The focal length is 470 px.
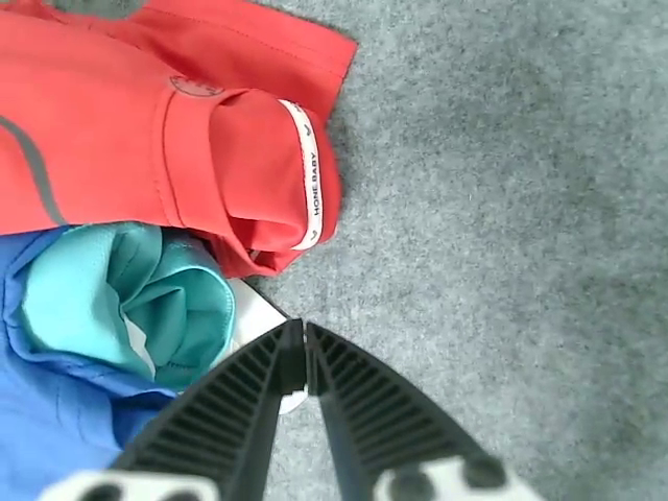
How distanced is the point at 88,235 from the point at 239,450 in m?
0.107

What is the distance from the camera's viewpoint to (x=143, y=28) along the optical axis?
0.733 ft

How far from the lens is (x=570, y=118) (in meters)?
0.231

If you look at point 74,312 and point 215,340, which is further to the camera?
point 215,340

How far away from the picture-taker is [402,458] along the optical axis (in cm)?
8.0

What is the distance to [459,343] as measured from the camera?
0.250 metres

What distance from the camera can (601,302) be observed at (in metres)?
0.241

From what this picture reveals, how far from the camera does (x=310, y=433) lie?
0.265m

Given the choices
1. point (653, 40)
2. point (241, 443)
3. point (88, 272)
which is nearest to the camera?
point (241, 443)

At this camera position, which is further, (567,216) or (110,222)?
(567,216)

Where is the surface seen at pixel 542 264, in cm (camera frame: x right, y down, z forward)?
(10.7, 0.7, 24.1)

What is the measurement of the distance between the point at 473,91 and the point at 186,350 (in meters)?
0.191

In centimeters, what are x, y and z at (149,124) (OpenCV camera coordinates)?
(-6.3, -4.4, 16.3)

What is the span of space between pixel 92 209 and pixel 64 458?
10.1cm

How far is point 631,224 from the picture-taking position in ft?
0.768

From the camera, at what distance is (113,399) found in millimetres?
167

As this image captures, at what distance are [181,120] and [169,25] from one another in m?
0.090

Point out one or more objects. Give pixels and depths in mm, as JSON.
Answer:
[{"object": "red shirt", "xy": [115, 136], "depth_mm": 157}]
